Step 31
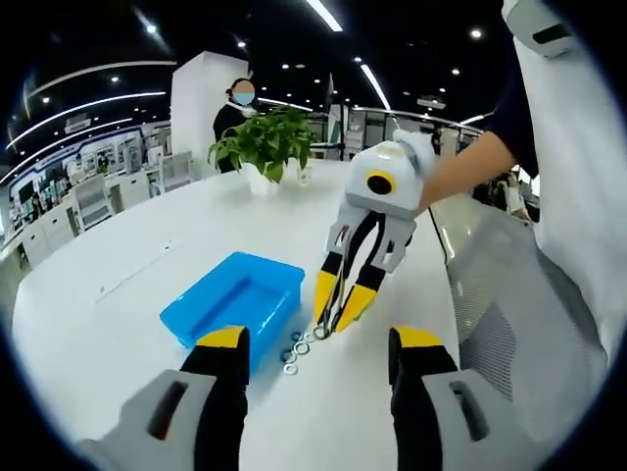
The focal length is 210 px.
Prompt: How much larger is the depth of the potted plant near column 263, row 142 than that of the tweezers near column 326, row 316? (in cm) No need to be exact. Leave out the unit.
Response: 45

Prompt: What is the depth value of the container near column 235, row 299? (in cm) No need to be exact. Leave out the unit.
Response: 28

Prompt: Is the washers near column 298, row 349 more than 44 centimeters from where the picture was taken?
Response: No

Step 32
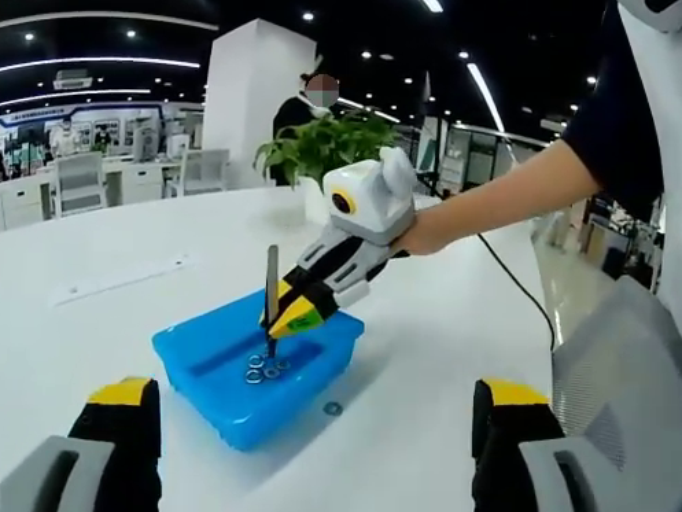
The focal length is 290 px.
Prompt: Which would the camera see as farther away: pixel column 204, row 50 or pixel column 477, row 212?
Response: pixel column 204, row 50

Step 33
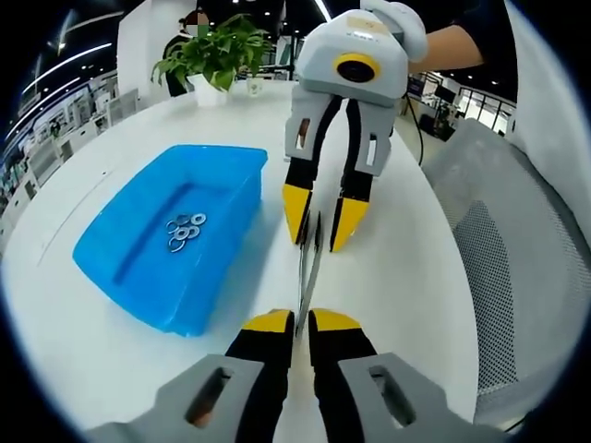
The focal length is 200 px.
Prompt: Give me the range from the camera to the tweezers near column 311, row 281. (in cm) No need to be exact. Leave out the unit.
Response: 14

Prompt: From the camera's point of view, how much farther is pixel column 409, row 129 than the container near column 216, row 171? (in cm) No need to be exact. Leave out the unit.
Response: 370

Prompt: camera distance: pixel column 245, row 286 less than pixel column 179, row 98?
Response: Yes

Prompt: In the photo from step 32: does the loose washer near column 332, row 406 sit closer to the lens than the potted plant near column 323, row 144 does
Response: Yes

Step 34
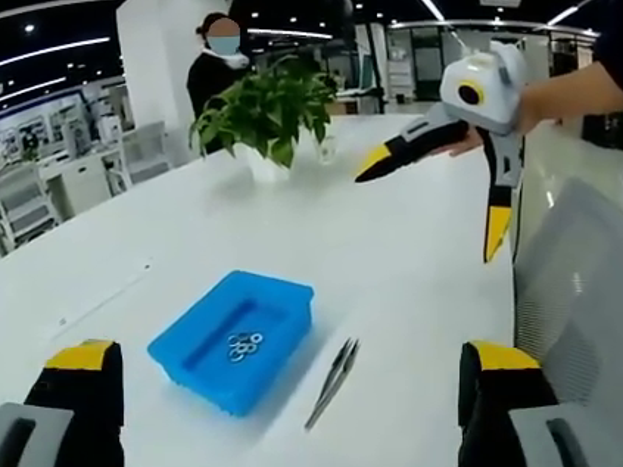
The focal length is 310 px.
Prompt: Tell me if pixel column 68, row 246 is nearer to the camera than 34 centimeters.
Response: No

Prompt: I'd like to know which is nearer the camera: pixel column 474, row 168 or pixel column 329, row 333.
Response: pixel column 329, row 333

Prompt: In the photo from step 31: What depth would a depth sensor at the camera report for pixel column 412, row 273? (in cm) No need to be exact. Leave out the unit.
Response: 36

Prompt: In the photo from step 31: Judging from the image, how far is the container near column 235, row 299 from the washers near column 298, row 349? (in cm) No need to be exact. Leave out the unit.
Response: 12

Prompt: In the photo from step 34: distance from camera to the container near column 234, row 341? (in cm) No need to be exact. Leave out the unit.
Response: 36

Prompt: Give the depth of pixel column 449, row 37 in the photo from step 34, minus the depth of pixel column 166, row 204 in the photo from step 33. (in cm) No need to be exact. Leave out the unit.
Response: 421

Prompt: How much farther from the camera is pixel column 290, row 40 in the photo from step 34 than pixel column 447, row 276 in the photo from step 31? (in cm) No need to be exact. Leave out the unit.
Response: 439

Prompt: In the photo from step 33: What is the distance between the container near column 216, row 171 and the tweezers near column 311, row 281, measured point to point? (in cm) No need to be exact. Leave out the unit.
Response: 15

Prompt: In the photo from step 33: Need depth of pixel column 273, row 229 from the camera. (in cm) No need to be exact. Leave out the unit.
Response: 18

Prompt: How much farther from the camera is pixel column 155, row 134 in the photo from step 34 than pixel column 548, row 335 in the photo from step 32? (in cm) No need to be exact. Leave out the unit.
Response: 207

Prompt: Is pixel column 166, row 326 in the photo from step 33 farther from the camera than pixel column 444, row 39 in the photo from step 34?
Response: No

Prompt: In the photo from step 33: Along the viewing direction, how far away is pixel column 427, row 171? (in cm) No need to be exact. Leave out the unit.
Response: 32

